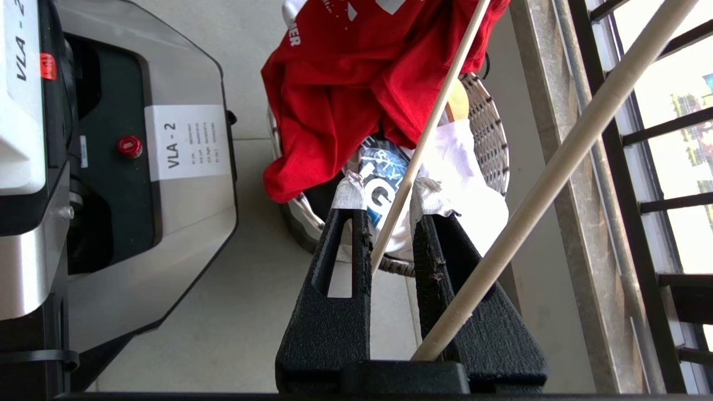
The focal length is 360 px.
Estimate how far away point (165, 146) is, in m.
0.477
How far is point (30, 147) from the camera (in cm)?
24.2
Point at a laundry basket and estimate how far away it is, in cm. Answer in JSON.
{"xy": [305, 216], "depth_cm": 43.5}
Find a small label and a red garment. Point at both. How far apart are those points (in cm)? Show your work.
Small label: at (186, 128), depth ≈ 48.9 cm
Red garment: at (355, 71), depth ≈ 40.3 cm
Difference across the image ≈ 23.3 cm
Depth difference = 48.9 − 40.3 = 8.6 cm
Straight-line distance = √(difference across the image² + depth difference²) = √(23.3² + 8.6²) = 24.8 cm
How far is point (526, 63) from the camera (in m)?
0.760
